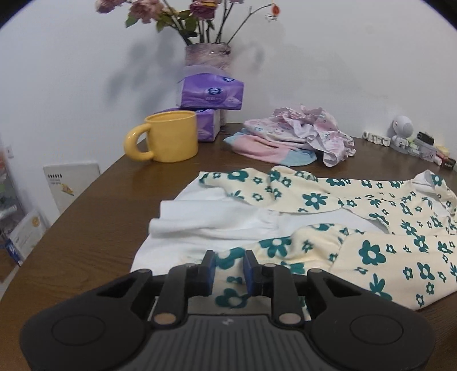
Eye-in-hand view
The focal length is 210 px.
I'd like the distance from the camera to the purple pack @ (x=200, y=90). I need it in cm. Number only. 38.2
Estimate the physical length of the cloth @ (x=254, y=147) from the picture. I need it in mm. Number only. 173
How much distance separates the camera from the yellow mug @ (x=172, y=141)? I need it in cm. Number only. 33.9
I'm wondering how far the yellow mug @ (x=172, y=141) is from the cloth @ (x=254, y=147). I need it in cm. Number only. 14.7
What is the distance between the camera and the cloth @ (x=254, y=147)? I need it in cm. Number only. 37.4
